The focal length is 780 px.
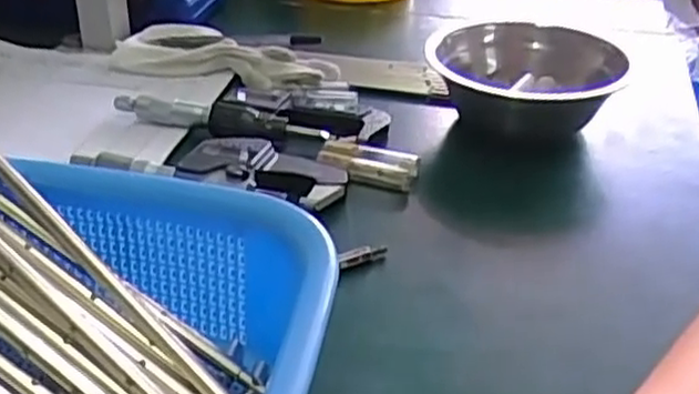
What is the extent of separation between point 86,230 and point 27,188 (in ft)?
0.104

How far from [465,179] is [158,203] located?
23.5 centimetres

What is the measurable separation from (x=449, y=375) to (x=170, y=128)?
256 millimetres

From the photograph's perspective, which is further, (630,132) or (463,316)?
(630,132)

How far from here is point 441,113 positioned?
21.37 inches

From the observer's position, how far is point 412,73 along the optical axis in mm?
578

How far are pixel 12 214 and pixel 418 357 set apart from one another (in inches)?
7.25

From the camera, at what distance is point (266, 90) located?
53.4cm

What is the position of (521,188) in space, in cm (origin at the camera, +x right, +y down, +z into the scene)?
(10.4, -0.6, 49.0)

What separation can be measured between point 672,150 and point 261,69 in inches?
10.69

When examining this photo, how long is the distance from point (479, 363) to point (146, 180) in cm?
16.3

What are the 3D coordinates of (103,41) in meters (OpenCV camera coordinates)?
(-0.188, -0.119, 0.580)

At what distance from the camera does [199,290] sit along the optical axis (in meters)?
0.333

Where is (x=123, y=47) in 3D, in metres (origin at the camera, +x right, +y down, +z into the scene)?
(-0.172, -0.114, 0.576)

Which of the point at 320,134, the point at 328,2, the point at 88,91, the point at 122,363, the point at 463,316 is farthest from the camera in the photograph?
the point at 328,2

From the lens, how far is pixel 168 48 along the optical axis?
1.877 feet

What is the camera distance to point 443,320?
0.364 metres

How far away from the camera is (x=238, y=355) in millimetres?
334

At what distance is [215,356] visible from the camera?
0.308 meters

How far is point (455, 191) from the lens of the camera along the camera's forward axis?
19.23 inches

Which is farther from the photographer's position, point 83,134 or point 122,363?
point 83,134

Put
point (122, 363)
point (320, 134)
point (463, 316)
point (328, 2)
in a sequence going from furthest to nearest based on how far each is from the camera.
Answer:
point (328, 2)
point (320, 134)
point (463, 316)
point (122, 363)

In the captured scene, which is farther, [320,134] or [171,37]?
[171,37]
